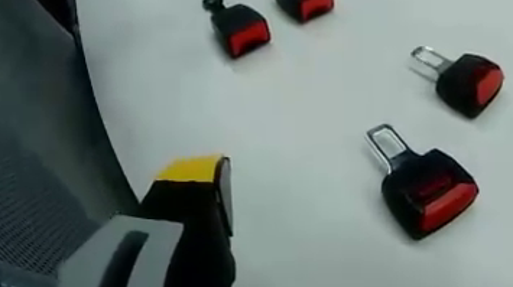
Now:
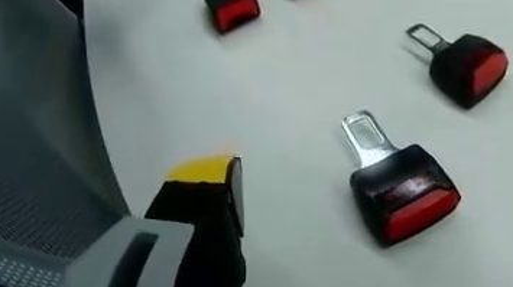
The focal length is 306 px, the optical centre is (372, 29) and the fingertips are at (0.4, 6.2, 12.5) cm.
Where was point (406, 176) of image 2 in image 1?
[433, 175]
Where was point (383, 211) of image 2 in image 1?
[417, 205]
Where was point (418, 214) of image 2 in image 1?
[448, 205]
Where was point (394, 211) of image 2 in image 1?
[427, 205]
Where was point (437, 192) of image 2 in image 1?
[461, 186]
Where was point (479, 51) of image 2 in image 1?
[478, 68]
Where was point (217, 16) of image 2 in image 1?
[230, 42]
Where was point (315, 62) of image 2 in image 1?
[329, 83]
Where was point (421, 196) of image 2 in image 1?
[448, 190]
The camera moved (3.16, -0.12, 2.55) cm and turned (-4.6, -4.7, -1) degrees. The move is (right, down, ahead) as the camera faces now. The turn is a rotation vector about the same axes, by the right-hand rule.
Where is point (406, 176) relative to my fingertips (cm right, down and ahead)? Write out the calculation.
In image 1: (433, 175)
Lens distortion: large, but it has little effect on this depth
With the camera's turn undone = (433, 175) rotated by (4.6, 4.7, 1) degrees = (455, 150)
Parallax in x = 455 - 406 = 49 px
Pixels from centre = 455 - 372 = 83 px
Depth = (focal length · move right - pixels from centre · move ahead) / parallax = (306 · 3.16 - 83 · 2.55) / 49 = (966.96 - 211.65) / 49 = 755.31 / 49 = 15.4 cm
Right of the camera ≈ 1.9 cm
Down from the camera ≈ 8.1 cm
From the fingertips = (right, down, depth) - fingertips = (1.9, 8.1, 15.4) - (0.4, 6.2, 12.5) = (1.5, 1.9, 2.9) cm
Between the fingers? no
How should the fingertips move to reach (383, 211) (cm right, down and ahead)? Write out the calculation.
In image 1: (417, 205)
Lens distortion: too large to triangulate
Depth ≈ 13.6 cm
Right of the camera ≈ 0.6 cm
Down from the camera ≈ 9.3 cm
From the fingertips = (right, down, depth) - fingertips = (0.6, 9.3, 13.6) - (0.4, 6.2, 12.5) = (0.2, 3.1, 1.1) cm
Between the fingers? no
